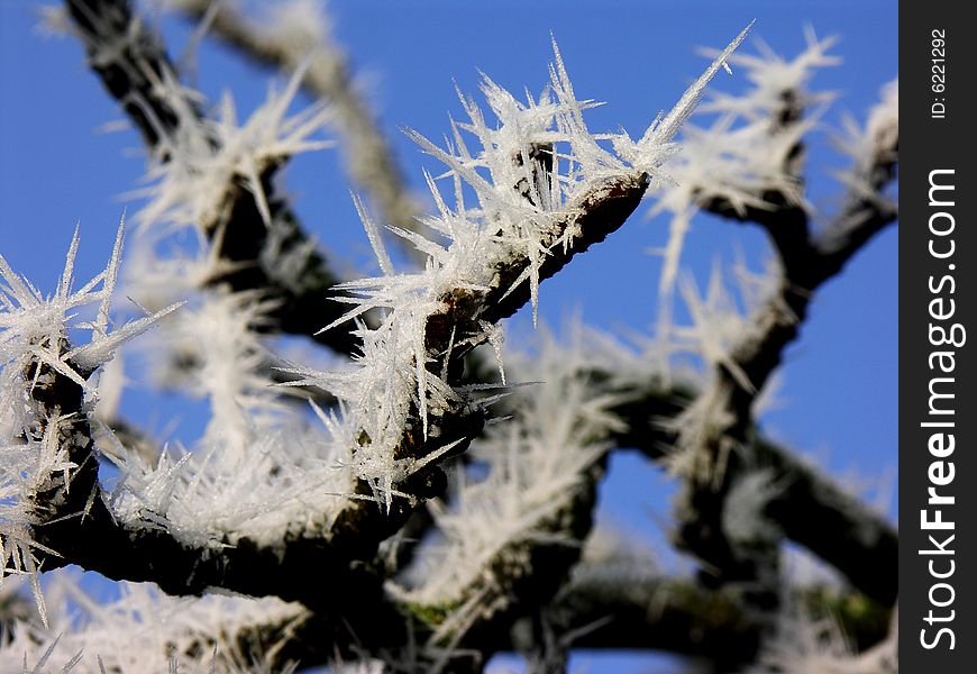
the frost-covered branch near (766, 344) camera depth:
35.7 cm
